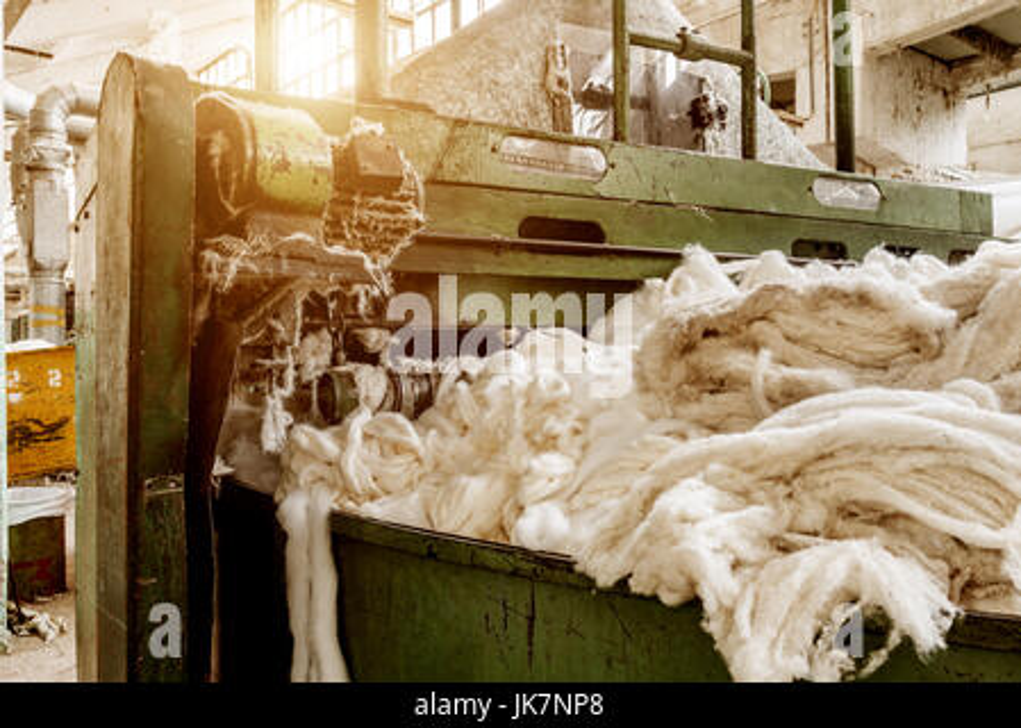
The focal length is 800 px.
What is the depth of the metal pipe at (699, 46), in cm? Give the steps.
Opposite edges: (628, 32), (755, 65)
Actual size ≈ 38.5 cm
Size in pixels = √((755 - 628)² + (65 - 32)²) = 131 px
Depth = focal length · actual size / size in pixels = 800 · 38.5 / 131 = 235.1 cm
